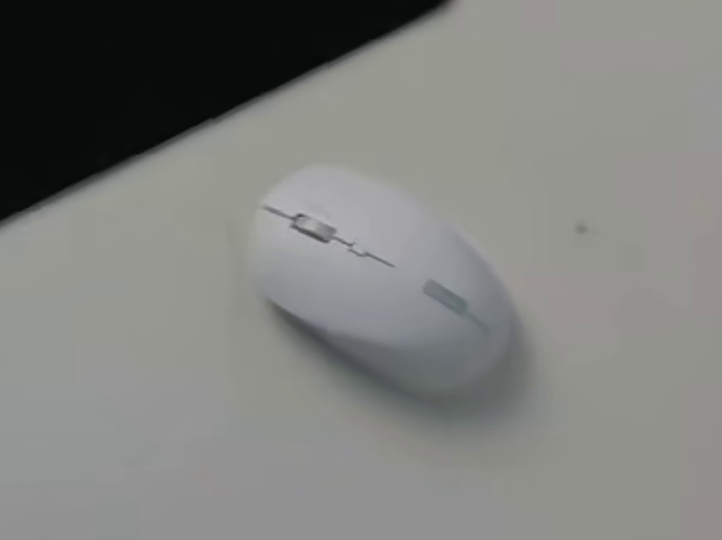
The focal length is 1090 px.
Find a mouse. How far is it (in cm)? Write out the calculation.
Pixel: (379, 277)
Opposite edges: (266, 197), (502, 364)
Apparent size = sqrt((502 - 266)**2 + (364 - 197)**2) = 289 px
Real size ~ 11.4 cm
Distance = focal length * real size / apparent size = 1090 * 11.4 / 289 = 43.0 cm
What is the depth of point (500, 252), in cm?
45.3
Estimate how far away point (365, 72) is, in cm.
45.3
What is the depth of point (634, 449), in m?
0.451
